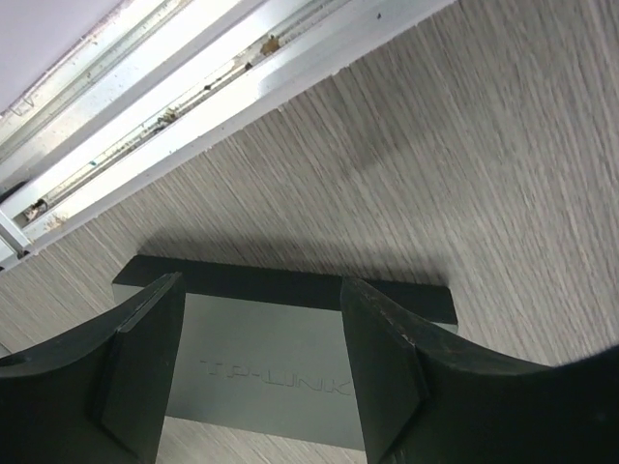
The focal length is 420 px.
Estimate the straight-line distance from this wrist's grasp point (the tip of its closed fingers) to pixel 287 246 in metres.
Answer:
0.053

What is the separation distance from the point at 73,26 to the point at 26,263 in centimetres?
13.5

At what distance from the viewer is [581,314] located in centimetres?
19.8

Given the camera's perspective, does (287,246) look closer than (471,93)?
No

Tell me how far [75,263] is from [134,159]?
7.1cm

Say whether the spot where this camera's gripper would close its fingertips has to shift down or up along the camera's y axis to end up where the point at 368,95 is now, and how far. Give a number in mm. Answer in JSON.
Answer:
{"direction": "up", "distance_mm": 70}

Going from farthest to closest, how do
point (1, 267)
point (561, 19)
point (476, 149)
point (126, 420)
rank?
point (1, 267) > point (476, 149) > point (561, 19) > point (126, 420)

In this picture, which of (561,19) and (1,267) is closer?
(561,19)

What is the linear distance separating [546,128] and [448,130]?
0.110 ft

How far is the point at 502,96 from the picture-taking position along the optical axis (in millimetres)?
155

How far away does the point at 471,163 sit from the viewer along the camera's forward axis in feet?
0.555

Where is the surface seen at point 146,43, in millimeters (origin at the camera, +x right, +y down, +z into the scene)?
(-76, -88, 186)

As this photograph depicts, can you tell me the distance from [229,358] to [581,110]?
18.0 cm

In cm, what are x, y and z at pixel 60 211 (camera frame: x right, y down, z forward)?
(-14.6, -1.2, 23.1)

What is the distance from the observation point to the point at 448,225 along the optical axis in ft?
0.603

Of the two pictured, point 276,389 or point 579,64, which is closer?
point 579,64

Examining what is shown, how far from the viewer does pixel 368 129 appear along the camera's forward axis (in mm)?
167

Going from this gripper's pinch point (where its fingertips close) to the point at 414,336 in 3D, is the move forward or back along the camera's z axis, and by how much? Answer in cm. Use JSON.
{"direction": "back", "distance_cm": 5.7}

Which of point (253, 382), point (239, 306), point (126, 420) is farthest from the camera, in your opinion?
point (253, 382)

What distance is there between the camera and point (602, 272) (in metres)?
0.186

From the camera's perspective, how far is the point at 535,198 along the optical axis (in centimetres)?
17.3

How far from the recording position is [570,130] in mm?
159

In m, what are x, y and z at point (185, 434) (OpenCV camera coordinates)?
(-0.090, 0.147, 0.293)

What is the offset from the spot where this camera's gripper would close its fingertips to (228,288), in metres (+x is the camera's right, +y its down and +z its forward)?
(-0.021, 0.008, 0.047)

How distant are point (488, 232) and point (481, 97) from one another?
57 millimetres

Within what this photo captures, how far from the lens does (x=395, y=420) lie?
9.0 centimetres

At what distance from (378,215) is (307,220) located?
32 mm
